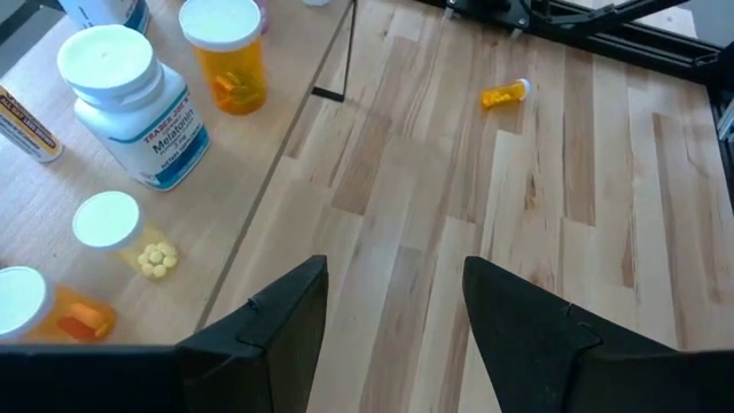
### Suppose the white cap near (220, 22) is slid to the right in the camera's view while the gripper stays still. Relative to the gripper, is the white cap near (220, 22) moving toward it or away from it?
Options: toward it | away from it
toward it

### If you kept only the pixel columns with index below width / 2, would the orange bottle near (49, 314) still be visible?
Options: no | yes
yes

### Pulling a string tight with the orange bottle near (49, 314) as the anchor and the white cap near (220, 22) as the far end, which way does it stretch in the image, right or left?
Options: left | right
right

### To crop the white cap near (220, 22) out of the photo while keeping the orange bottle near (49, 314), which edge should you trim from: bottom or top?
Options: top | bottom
top

